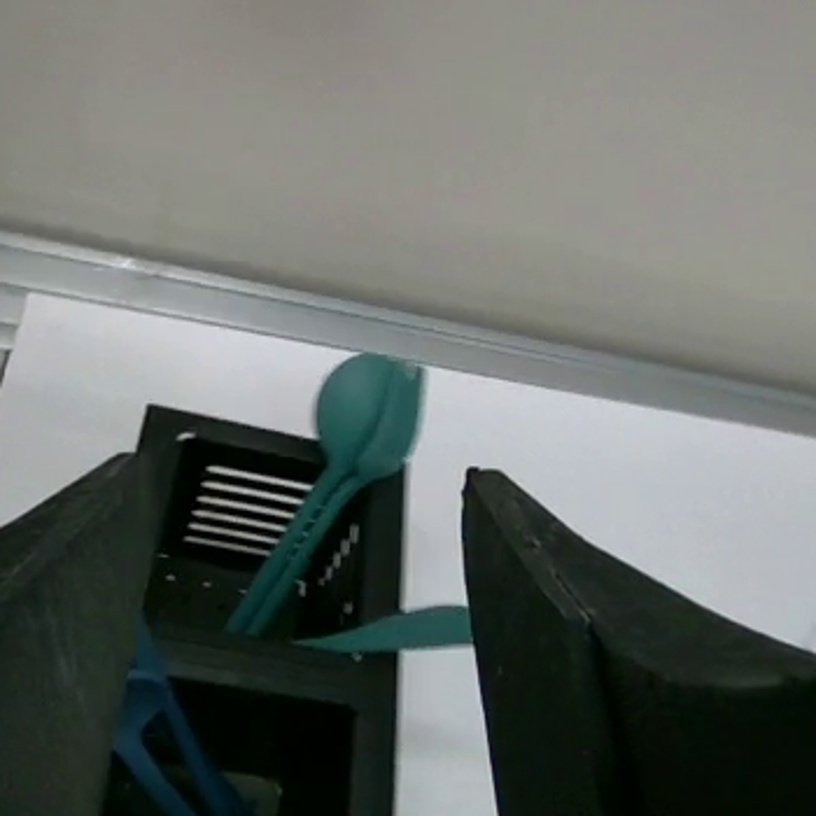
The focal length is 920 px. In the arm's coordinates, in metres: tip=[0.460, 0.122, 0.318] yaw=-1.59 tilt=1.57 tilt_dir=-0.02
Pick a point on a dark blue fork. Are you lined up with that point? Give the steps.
Dark blue fork: pixel (155, 779)
Going straight down, the gripper lands at: (164, 790)
Error right in the picture ≈ -0.004 m
Error up in the picture ≈ 0.001 m
Picture right, in the arm's axes = (cos(yaw), sin(yaw)) = (cos(-1.59), sin(-1.59)) = (-0.019, -1.000)
Picture up, in the arm's axes = (-sin(yaw), cos(yaw)) = (1.000, -0.019)
Move = error right × picture right + error up × picture up = -0.004 × (-0.019, -1.000) + 0.001 × (1.000, -0.019) = (0.001, 0.004) m
Target = tip + move = (0.460, 0.122) + (0.001, 0.004) = (0.461, 0.126) m
Distance to move = √(0.001² + 0.004²) = 0.004 m
Lined up (within 0.02 m)? 0.004 < 0.02, so yes
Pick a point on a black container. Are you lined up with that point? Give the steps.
Black container: pixel (388, 586)
Going straight down, the gripper lands at: (164, 790)
Error right in the picture ≈ 0.071 m
Error up in the picture ≈ 0.074 m
Picture right, in the arm's axes = (cos(yaw), sin(yaw)) = (cos(-1.59), sin(-1.59)) = (-0.019, -1.000)
Picture up, in the arm's axes = (-sin(yaw), cos(yaw)) = (1.000, -0.019)
Move = error right × picture right + error up × picture up = 0.071 × (-0.019, -1.000) + 0.074 × (1.000, -0.019) = (0.073, -0.072) m
Target = tip + move = (0.460, 0.122) + (0.073, -0.072) = (0.533, 0.050) m
Distance to move = √(0.073² + (-0.072)²) = 0.103 m
Lined up (within 0.02 m)? 0.103 ≥ 0.02, so no
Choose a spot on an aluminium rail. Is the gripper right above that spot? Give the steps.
Aluminium rail: pixel (292, 315)
Going straight down, the gripper lands at: (164, 790)
Error right in the picture ≈ 0.054 m
Error up in the picture ≈ 0.323 m
Picture right, in the arm's axes = (cos(yaw), sin(yaw)) = (cos(-1.59), sin(-1.59)) = (-0.019, -1.000)
Picture up, in the arm's axes = (-sin(yaw), cos(yaw)) = (1.000, -0.019)
Move = error right × picture right + error up × picture up = 0.054 × (-0.019, -1.000) + 0.323 × (1.000, -0.019) = (0.322, -0.060) m
Target = tip + move = (0.460, 0.122) + (0.322, -0.060) = (0.782, 0.062) m
Distance to move = √(0.322² + (-0.060)²) = 0.328 m
Lined up (within 0.02 m)? 0.328 ≥ 0.02, so no
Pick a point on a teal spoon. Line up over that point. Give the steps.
Teal spoon: pixel (364, 416)
Going straight down, the gripper lands at: (164, 790)
Error right in the picture ≈ 0.054 m
Error up in the picture ≈ 0.127 m
Picture right, in the arm's axes = (cos(yaw), sin(yaw)) = (cos(-1.59), sin(-1.59)) = (-0.019, -1.000)
Picture up, in the arm's axes = (-sin(yaw), cos(yaw)) = (1.000, -0.019)
Move = error right × picture right + error up × picture up = 0.054 × (-0.019, -1.000) + 0.127 × (1.000, -0.019) = (0.126, -0.056) m
Target = tip + move = (0.460, 0.122) + (0.126, -0.056) = (0.586, 0.066) m
Distance to move = √(0.126² + (-0.056)²) = 0.138 m
Lined up already (within 0.02 m)? 0.138 ≥ 0.02, so no
